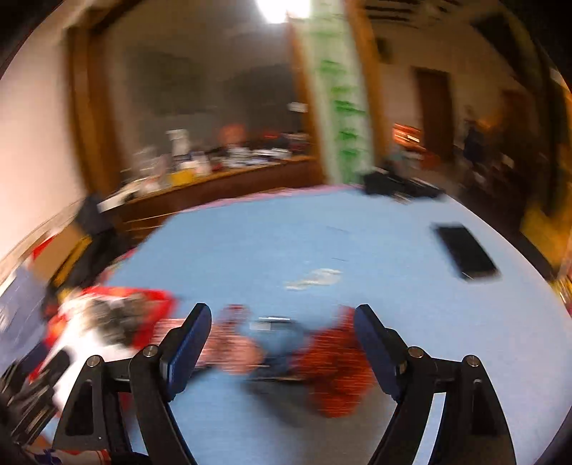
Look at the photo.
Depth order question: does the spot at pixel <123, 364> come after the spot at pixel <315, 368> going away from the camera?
No.

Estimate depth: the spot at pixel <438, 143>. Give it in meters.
3.234 m.

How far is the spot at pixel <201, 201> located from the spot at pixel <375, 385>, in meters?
0.886 m.

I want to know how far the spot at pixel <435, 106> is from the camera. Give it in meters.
2.848 m.

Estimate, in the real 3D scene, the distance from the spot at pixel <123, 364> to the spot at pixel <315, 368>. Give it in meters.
0.142 m.

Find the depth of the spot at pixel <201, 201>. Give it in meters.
0.870 m.

